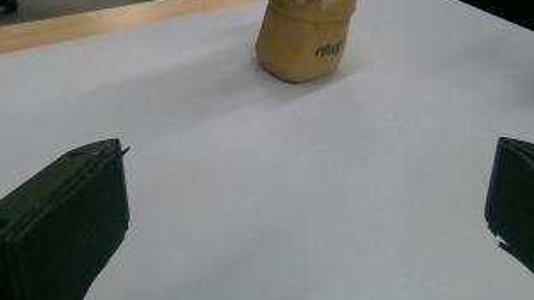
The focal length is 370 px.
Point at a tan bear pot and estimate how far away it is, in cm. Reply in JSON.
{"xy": [300, 45], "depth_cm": 31.4}
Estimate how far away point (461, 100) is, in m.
0.359
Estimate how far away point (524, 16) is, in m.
1.076
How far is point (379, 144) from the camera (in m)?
0.290
